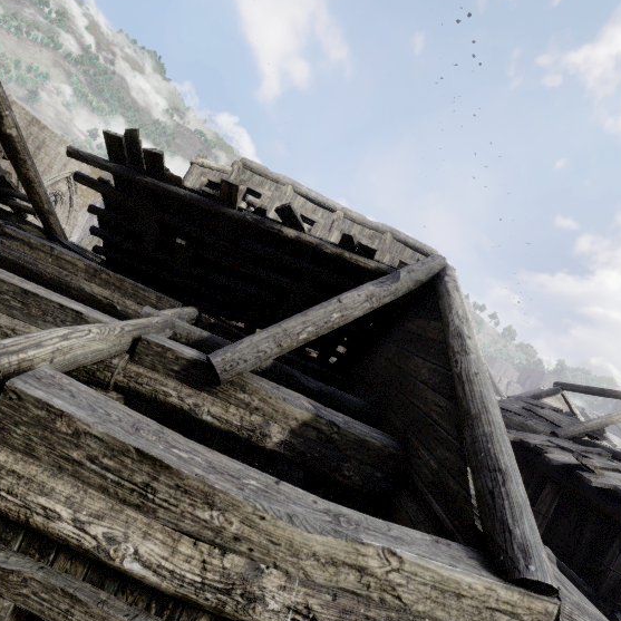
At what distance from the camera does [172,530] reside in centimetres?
242

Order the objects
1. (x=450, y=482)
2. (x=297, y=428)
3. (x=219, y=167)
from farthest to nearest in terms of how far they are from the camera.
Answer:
1. (x=219, y=167)
2. (x=297, y=428)
3. (x=450, y=482)

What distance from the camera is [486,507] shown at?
126 inches

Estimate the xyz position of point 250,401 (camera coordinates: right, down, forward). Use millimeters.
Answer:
(-828, 1257, 4910)

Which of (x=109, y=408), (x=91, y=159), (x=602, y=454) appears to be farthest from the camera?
(x=602, y=454)

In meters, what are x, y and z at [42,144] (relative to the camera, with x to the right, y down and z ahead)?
(-14.12, -8.77, 18.86)

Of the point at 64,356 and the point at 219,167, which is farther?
the point at 219,167

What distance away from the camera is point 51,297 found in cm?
470

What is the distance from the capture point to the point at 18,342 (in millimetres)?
2730

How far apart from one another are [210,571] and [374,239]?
1340 cm

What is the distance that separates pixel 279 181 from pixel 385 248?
502cm

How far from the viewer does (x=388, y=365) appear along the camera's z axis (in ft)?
24.5

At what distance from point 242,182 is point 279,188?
4.79ft

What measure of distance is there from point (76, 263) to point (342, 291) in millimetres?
6290

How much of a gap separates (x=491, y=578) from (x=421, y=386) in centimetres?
311

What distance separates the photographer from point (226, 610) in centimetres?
237

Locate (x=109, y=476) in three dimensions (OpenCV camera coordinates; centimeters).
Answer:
(-134, 111, 239)

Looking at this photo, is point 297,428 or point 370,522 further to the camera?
point 297,428

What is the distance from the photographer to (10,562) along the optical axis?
2329 millimetres

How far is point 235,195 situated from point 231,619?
6.44 metres

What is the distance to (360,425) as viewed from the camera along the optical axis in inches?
212

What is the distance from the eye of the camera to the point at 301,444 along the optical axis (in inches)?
194
